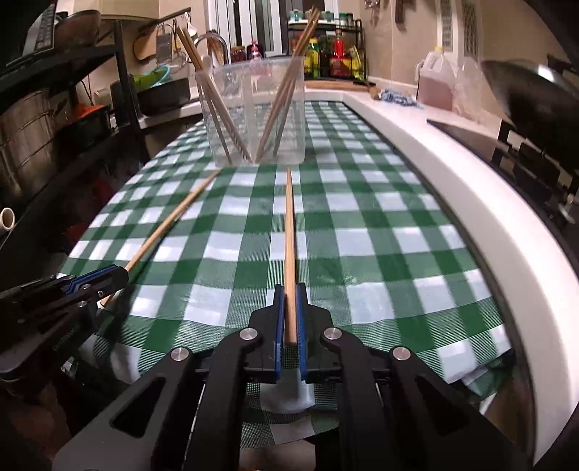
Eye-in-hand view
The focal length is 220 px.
### Which is at a greater distance from the camera, the point at (151, 353) or the point at (305, 69)?
The point at (305, 69).

### Which is at a greater distance from the camera, the point at (449, 289) or the point at (231, 57)?
The point at (231, 57).

### Which is at a greater distance from the camera, the point at (189, 162) or the point at (349, 353)?
The point at (189, 162).

